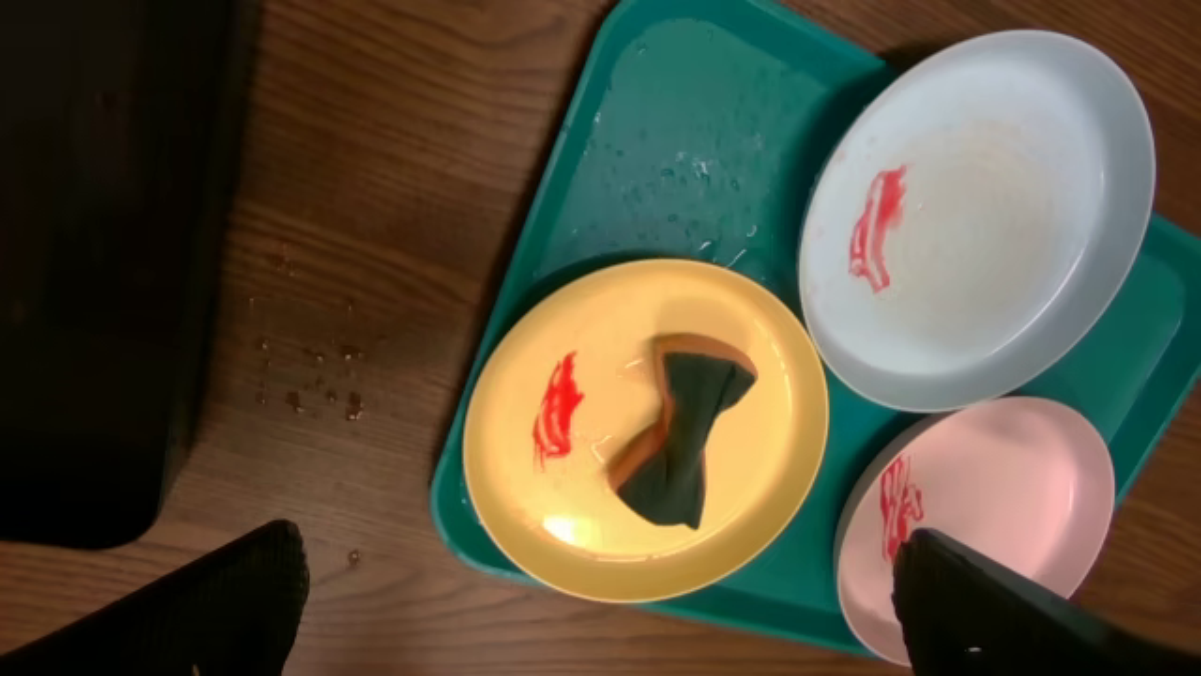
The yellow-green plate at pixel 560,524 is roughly 7.3 inches across.
